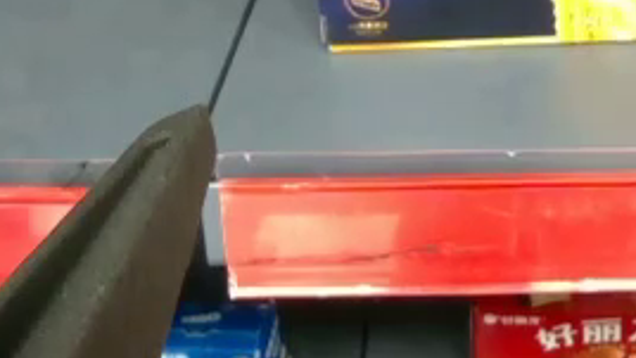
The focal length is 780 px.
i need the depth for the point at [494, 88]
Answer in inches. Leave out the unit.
11.4
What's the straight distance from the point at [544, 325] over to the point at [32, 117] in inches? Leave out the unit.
16.9
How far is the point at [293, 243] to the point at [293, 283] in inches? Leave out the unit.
0.6
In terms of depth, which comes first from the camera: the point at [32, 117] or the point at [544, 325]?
point at [32, 117]
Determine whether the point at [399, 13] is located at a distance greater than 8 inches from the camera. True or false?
true
